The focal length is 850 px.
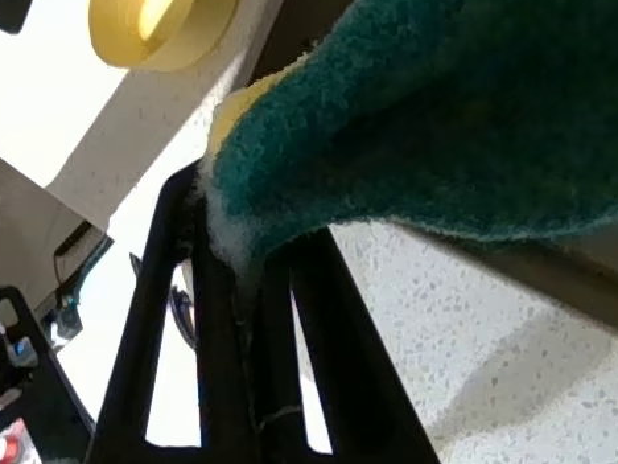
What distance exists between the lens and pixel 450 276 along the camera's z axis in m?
0.448

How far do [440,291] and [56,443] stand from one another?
342 millimetres

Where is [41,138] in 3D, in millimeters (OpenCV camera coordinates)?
(-231, -81, 709)

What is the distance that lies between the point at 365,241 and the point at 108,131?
0.878 feet

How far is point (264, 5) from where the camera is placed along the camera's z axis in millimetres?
571

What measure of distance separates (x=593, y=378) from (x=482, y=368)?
0.051m

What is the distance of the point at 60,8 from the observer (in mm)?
731

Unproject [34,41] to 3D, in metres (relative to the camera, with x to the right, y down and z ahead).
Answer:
(-0.251, -0.174, 0.748)

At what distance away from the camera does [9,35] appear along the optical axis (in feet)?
2.544

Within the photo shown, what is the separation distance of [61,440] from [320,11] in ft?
1.212

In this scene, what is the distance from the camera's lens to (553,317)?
1.359ft

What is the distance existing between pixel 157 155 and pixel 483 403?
30.1 centimetres

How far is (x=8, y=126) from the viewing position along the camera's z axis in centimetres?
74.7

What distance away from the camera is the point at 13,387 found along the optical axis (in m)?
0.672

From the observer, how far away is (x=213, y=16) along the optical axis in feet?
1.858

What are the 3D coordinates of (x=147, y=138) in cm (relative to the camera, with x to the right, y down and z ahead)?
(-12.2, -7.0, 62.5)

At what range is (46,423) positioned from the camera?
0.644m
